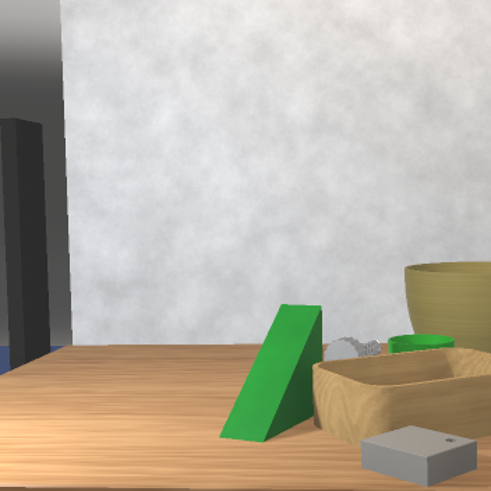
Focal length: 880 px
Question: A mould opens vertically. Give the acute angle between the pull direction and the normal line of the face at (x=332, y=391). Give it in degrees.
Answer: 90°

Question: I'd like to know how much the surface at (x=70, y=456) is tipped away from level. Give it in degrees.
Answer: 0°

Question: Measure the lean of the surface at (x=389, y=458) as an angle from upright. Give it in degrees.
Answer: 0°

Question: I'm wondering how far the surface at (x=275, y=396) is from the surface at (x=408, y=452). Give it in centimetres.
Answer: 18 centimeters

